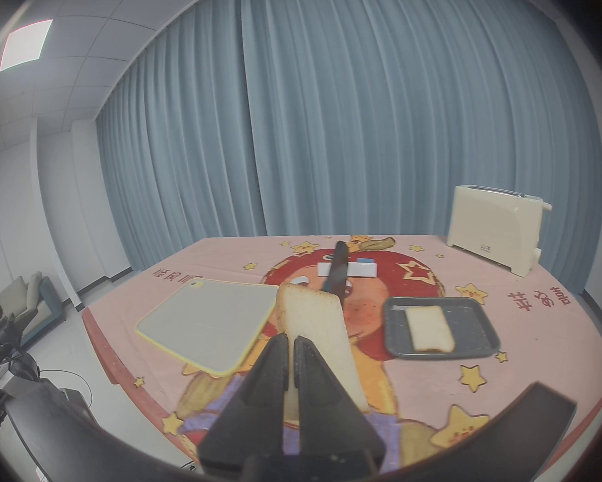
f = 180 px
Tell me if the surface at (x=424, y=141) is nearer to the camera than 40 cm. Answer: No.
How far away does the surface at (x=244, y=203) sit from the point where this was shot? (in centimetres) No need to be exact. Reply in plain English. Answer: Around 120 cm.
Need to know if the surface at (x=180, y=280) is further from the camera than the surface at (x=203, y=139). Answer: No.
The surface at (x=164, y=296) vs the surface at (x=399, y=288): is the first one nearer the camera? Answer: No.
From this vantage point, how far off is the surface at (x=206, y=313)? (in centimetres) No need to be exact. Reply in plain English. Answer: Its depth is about 28 cm.
